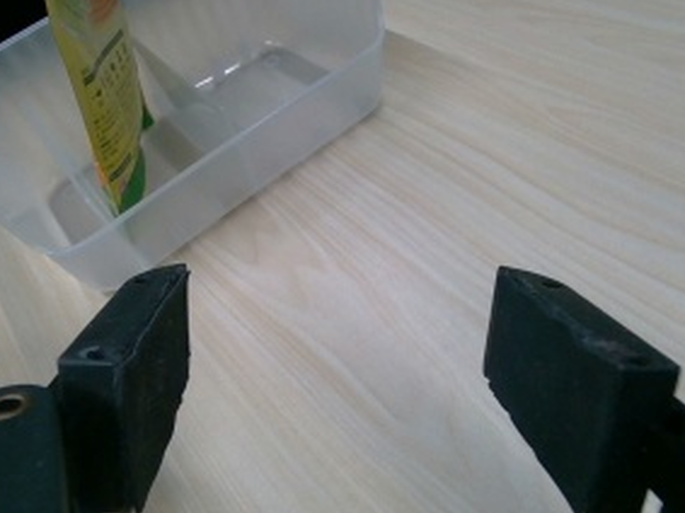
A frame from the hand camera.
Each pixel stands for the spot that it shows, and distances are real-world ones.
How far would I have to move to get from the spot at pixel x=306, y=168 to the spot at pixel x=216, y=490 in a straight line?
7.3in
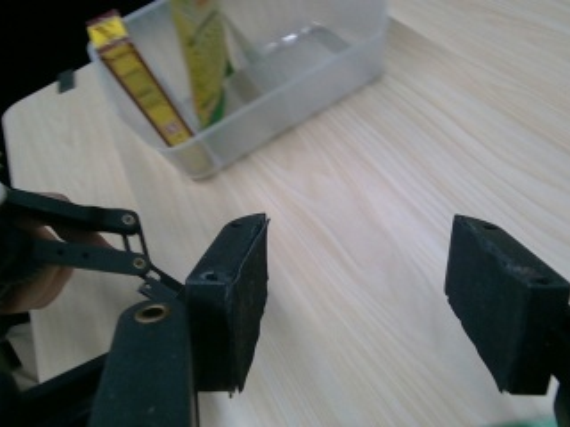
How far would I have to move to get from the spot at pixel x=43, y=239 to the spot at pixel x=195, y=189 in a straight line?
6.5in
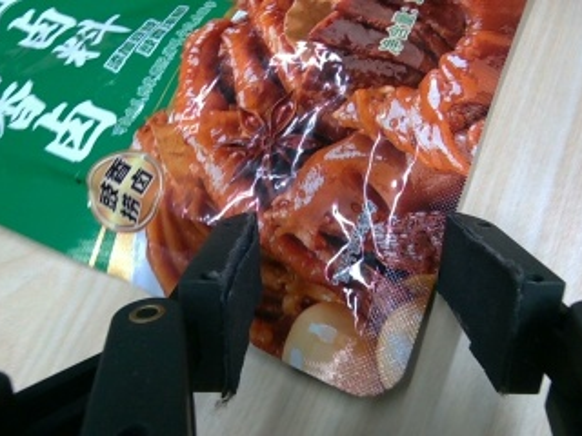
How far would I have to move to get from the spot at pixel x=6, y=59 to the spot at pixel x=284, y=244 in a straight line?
5.1in
